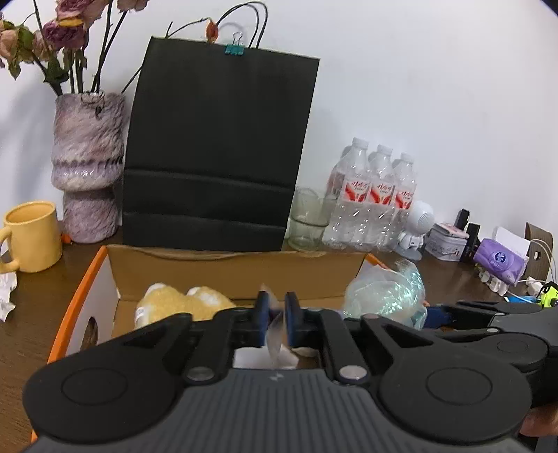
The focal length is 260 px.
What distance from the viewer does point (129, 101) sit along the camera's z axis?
0.348m

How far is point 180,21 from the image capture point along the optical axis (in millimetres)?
322

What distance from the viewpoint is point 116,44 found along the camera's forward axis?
12.18 inches

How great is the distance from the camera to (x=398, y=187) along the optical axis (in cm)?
49.9

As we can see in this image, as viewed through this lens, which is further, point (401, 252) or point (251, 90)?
point (401, 252)

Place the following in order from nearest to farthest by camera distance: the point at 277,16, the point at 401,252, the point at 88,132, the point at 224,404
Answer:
the point at 224,404 < the point at 88,132 < the point at 277,16 < the point at 401,252

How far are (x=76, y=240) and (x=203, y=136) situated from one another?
0.895ft

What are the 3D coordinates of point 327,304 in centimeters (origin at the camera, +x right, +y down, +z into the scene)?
(6.7, 9.5, 33.6)

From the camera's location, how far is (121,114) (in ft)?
1.045

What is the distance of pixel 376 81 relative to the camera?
0.442 m

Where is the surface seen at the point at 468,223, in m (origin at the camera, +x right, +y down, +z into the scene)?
(0.549, -0.028, 0.600)

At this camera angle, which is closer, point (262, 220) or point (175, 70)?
point (175, 70)

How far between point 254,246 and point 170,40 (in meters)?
0.340

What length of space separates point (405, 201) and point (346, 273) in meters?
0.271

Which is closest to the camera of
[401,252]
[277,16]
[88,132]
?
[88,132]

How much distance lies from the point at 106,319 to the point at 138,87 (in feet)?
0.961

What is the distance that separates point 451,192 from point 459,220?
3.90 inches

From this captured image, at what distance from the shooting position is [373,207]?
49.8cm

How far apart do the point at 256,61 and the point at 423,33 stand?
448 mm

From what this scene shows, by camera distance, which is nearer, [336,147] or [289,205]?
[289,205]

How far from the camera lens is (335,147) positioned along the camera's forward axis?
1.609ft

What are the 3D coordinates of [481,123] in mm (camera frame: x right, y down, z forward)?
(589, -320, 528)

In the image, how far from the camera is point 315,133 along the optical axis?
471mm
